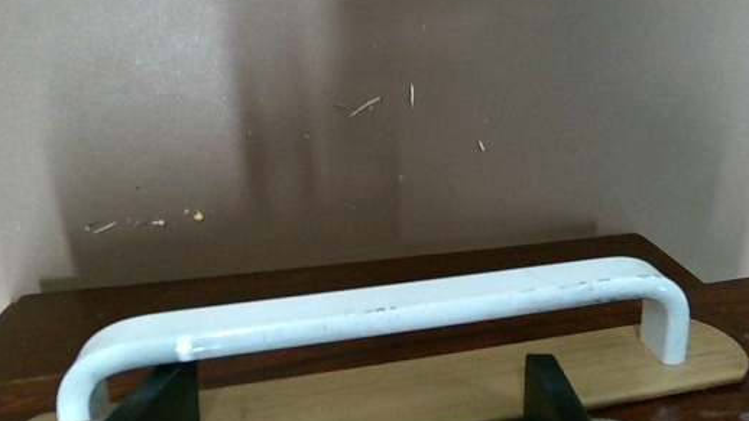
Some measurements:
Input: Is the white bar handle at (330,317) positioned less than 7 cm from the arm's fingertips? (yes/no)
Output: Yes
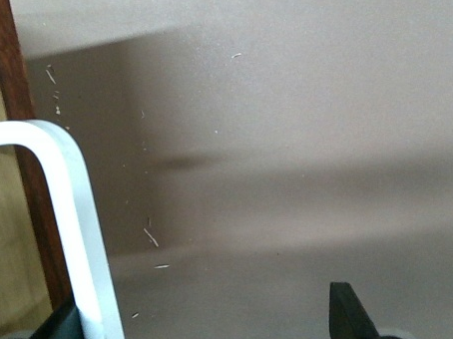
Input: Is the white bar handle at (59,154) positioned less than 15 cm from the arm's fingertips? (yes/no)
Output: Yes
